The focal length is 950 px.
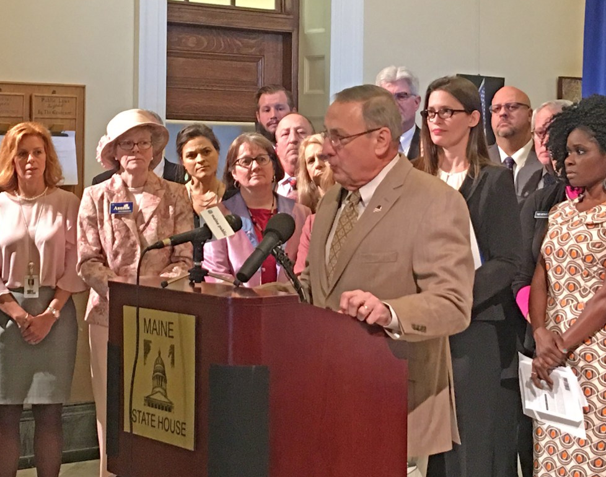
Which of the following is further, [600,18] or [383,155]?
[600,18]

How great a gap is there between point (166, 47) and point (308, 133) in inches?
64.4

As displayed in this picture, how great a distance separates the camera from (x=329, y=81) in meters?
6.03

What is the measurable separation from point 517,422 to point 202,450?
6.20ft

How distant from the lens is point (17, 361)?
3960mm

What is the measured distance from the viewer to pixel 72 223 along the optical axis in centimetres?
411

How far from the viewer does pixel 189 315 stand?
6.09 ft

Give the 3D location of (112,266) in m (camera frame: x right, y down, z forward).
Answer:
(-0.76, 0.11, 3.76)

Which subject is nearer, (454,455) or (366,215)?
(366,215)

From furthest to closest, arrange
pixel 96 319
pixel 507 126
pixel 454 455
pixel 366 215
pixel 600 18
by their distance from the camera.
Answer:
pixel 600 18
pixel 507 126
pixel 96 319
pixel 454 455
pixel 366 215

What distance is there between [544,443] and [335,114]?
1.63 m

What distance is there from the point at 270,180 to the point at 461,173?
1043mm

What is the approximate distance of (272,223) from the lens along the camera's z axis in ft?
6.72

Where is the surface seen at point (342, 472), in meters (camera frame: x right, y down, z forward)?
(0.08, 0.48, 1.95)

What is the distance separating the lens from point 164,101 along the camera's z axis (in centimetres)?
532

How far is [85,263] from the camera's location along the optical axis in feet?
12.3

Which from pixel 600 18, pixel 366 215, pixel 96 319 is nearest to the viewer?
pixel 366 215

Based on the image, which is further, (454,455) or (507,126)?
(507,126)

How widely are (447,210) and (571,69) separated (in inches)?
195

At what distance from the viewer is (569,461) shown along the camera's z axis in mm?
3233

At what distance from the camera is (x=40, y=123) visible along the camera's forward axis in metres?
4.51

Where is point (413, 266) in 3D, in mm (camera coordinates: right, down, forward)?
(260, 66, 2231)

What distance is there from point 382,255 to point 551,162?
83.5 inches
